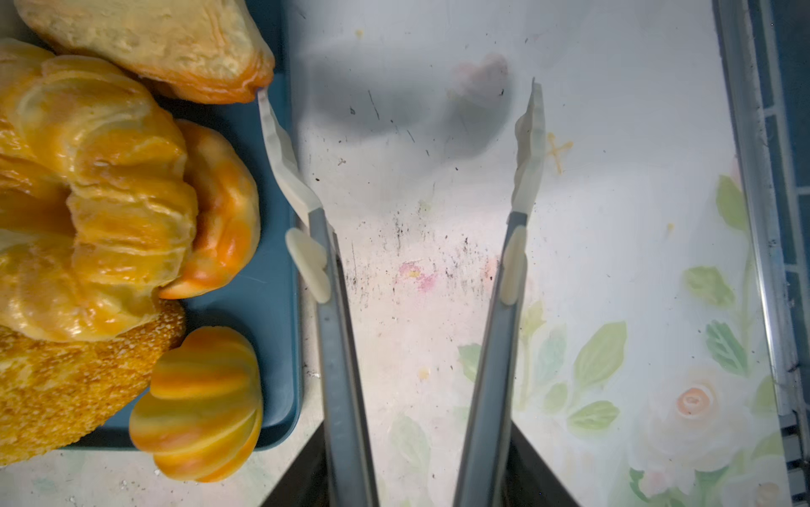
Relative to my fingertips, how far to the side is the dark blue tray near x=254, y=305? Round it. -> 11cm to the left
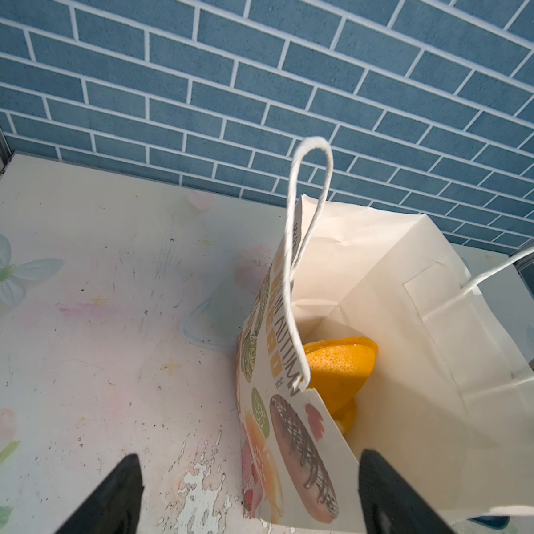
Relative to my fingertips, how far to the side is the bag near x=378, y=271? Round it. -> 13cm to the right
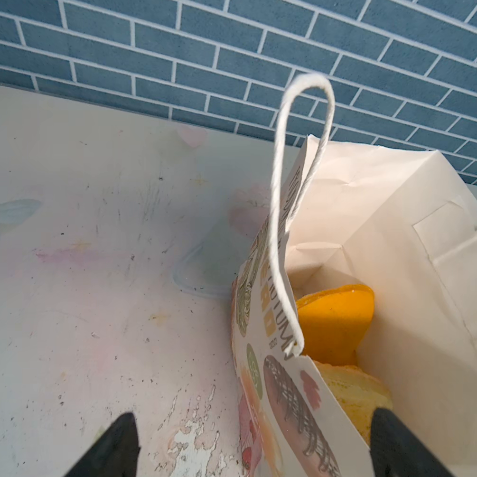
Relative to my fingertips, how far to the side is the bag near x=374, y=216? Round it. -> 11cm to the right
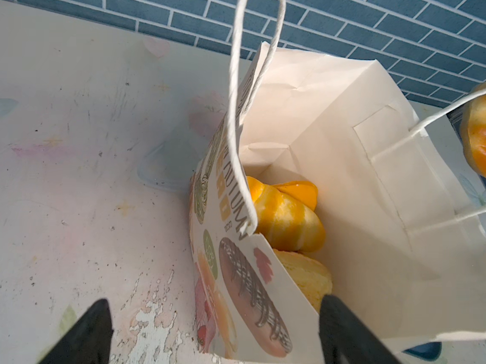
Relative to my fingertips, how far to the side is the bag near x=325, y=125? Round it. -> 11cm to the right
